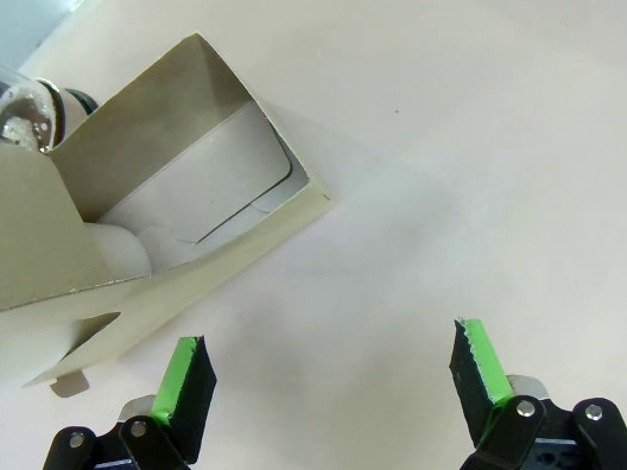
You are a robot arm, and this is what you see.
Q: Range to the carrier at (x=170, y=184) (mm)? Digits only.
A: 261
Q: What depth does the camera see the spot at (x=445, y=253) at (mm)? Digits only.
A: 231
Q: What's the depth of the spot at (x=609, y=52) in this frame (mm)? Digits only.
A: 216
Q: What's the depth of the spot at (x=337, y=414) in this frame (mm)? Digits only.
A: 237
